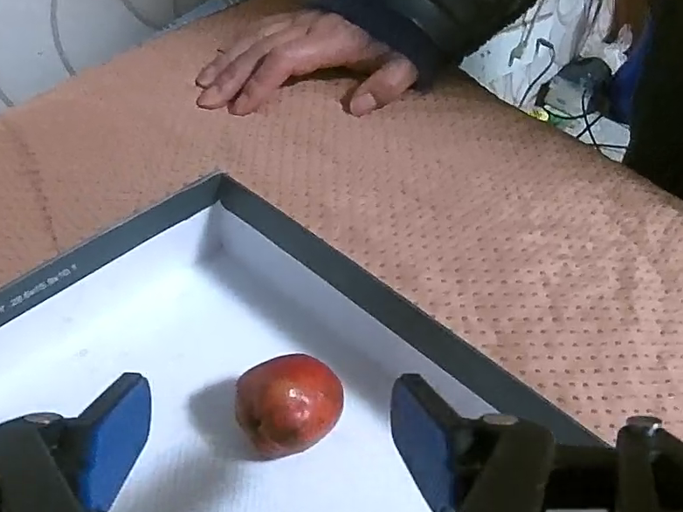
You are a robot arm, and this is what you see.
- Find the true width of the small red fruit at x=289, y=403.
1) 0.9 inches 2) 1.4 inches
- 2
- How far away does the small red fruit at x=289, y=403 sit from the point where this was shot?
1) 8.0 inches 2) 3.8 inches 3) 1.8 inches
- 1
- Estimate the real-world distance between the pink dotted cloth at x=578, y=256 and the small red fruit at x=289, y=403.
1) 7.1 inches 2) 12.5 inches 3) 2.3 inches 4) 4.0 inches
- 1
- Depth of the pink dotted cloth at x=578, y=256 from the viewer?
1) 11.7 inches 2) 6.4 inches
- 1
